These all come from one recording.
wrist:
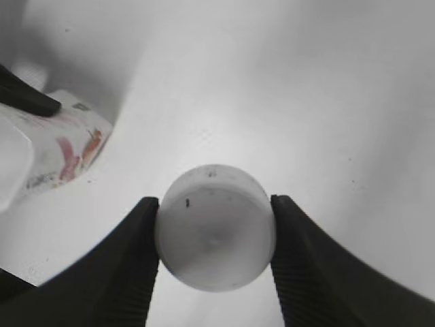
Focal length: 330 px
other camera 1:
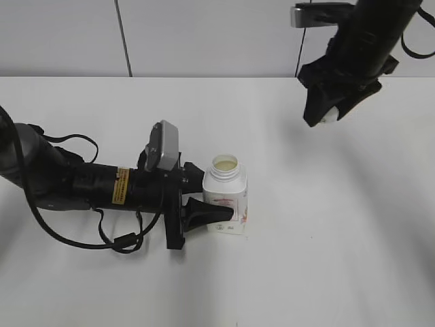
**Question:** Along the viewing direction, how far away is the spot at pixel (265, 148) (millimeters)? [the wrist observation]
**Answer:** 251 millimeters

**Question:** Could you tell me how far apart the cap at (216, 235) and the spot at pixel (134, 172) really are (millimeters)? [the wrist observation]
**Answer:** 185 millimeters

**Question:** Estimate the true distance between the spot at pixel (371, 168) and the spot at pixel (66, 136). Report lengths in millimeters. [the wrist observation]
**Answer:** 209 millimeters

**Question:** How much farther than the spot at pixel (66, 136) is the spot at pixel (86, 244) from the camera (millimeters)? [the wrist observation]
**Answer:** 93 millimeters

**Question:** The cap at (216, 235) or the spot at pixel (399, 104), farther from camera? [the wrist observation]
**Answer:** The spot at pixel (399, 104)

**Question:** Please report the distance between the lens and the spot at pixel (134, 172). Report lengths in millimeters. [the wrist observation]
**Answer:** 271 millimeters

